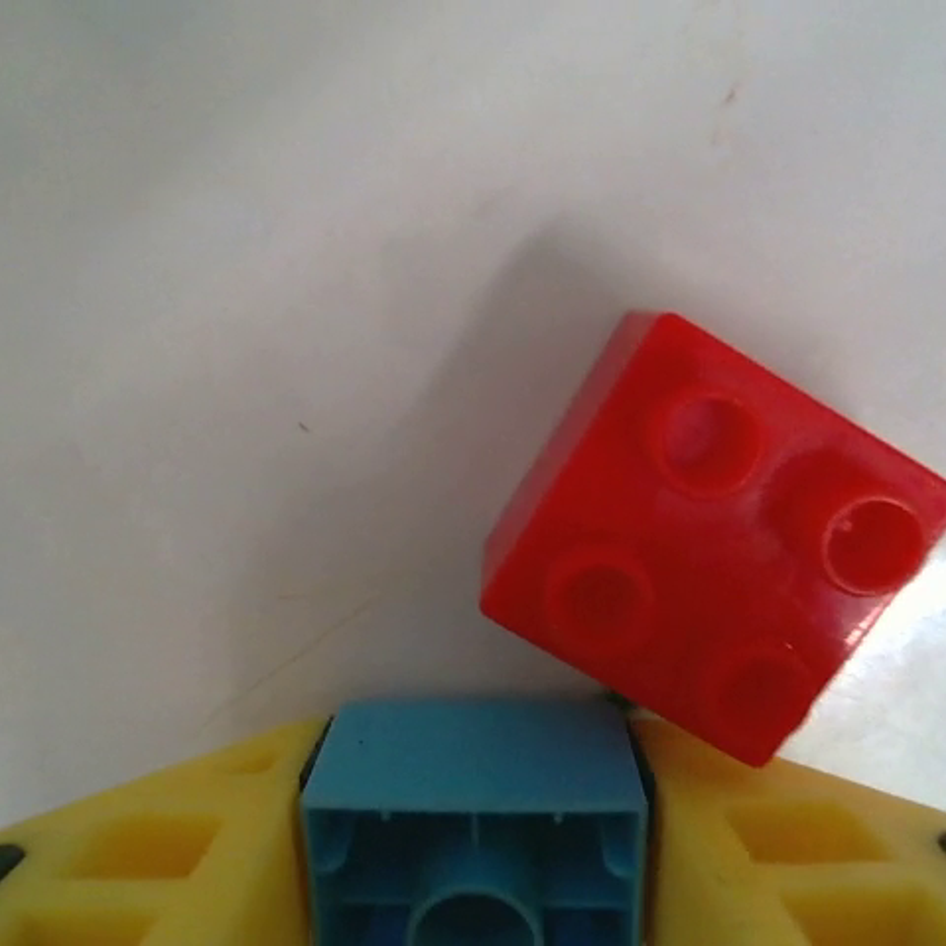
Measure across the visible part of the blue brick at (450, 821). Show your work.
Actual size ≈ 3.2 cm
Edges: (304, 821), (645, 821)
Size in pixels = 645 - 304 = 341 px
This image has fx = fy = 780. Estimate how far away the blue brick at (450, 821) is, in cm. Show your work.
Distance from the camera = focal length * actual size / size in pixels = 780 * 3.2 / 341 = 7.3 cm
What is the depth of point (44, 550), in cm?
9.2
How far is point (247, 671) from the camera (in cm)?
9.4
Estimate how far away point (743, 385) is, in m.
0.066
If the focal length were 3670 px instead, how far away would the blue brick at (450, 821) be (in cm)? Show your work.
Distance from the camera = focal length * actual size / size in pixels = 3670 * 3.2 / 341 = 34.4 cm
